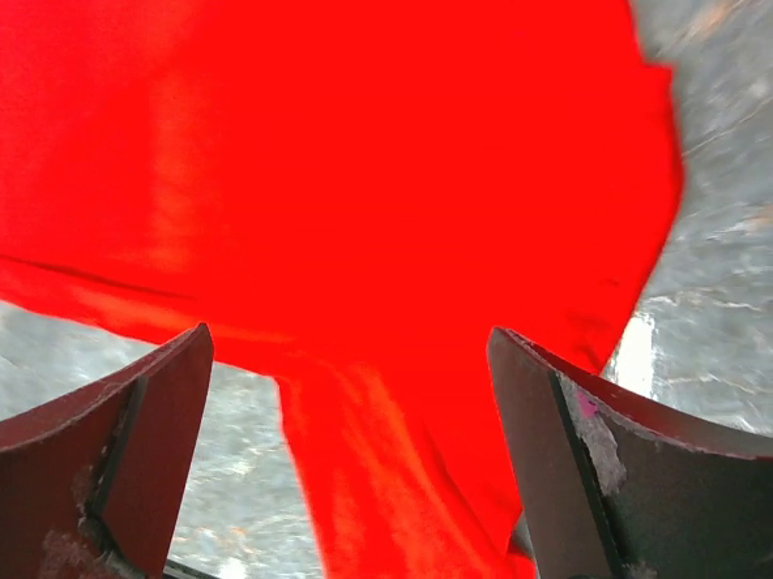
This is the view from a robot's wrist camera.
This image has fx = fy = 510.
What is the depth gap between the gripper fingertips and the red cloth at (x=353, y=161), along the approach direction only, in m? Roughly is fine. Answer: 0.18 metres.
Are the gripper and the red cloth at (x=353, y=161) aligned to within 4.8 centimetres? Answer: No.
